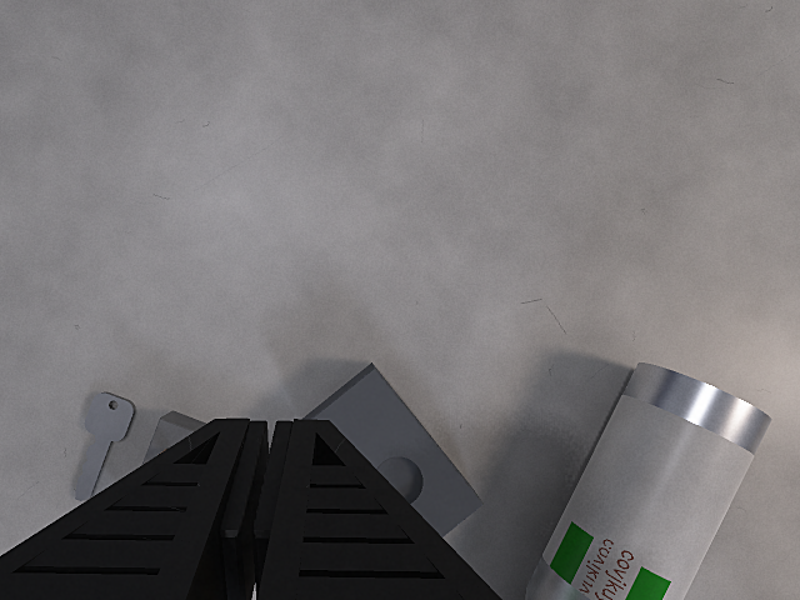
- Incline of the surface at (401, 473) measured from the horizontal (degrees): 0
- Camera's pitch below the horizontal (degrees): 85
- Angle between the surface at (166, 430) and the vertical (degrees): 89
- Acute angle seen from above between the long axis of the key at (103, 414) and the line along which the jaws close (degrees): 70
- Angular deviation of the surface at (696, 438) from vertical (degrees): 71
